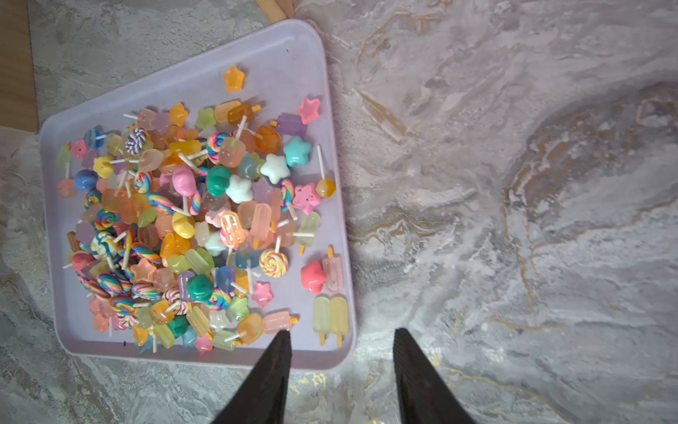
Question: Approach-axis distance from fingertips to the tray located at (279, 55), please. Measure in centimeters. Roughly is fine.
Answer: 18 cm

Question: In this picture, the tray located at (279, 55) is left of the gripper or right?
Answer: left

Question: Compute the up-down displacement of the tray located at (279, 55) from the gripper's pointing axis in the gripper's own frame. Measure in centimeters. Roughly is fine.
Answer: up 11 cm

